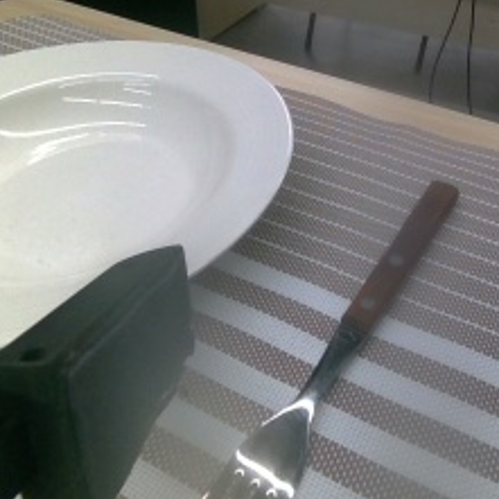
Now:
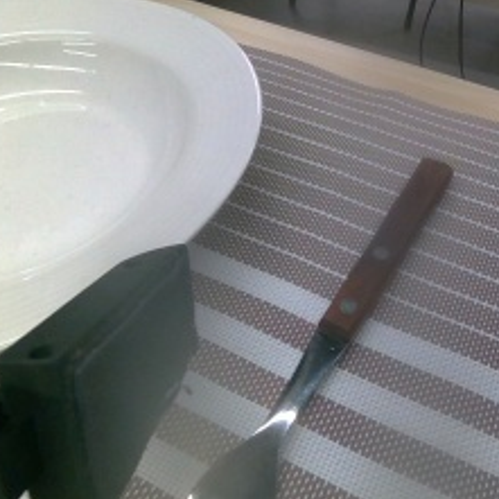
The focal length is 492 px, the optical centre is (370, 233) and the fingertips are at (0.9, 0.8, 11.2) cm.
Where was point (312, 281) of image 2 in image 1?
[335, 284]
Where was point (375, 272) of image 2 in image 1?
[391, 276]
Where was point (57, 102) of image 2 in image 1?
[118, 132]
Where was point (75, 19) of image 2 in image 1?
[133, 63]
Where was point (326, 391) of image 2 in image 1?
[348, 375]
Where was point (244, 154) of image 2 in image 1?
[277, 177]
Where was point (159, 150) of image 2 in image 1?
[202, 173]
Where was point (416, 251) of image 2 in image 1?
[426, 260]
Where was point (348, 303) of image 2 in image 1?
[366, 303]
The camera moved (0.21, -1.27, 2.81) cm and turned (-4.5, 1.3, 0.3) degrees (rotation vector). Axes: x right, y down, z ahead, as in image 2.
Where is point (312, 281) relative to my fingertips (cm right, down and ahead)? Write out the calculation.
In image 1: (335, 284)
Lens distortion: small
Corrected for the turn = (335, 284) rotated by (4.5, -1.3, -0.3) degrees = (324, 245)
Disparity in y = 245 − 281 = -36 px
Pixels from centre = 245 − 233 = 12 px
Depth = (focal length × move down − pixels from centre × move ahead) ÷ disparity = (492 × (-1.27) − 12 × 2.81) ÷ (-36) = (-624.84 − 33.72) ÷ (-36) = -658.56 ÷ (-36) = 18.3 cm
Right of the camera = (x − centre x) × depth ÷ focal length = (312 − 370) × 18.3 ÷ 492 = -2.2 cm
Down from the camera = (y − centre y) × depth ÷ focal length = (281 − 233) × 18.3 ÷ 492 = 1.8 cm
From the fingertips = (right, down, depth) − fingertips = (-2.2, 1.8, 18.3) − (0.9, 0.8, 11.2) = (-3.1, 1.0, 7.1) cm
Between the fingers? no
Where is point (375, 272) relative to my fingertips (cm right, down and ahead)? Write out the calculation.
In image 1: (391, 276)
Lens distortion: small
Corrected for the turn = (391, 276) rotated by (4.5, -1.3, -0.3) degrees = (380, 237)
Disparity in y = 237 − 272 = -35 px
Pixels from centre = 237 − 233 = 4 px
Depth = (focal length × move down − pixels from centre × move ahead) ÷ disparity = (492 × (-1.27) − 4 × 2.81) ÷ (-35) = (-624.84 − 11.24) ÷ (-35) = -636.08 ÷ (-35) = 18.2 cm
Right of the camera = (x − centre x) × depth ÷ focal length = (375 − 370) × 18.2 ÷ 492 = 0.2 cm
Down from the camera = (y − centre y) × depth ÷ focal length = (272 − 233) × 18.2 ÷ 492 = 1.4 cm
From the fingertips = (right, down, depth) − fingertips = (0.2, 1.4, 18.2) − (0.9, 0.8, 11.2) = (-0.7, 0.6, 7.0) cm
Between the fingers? no
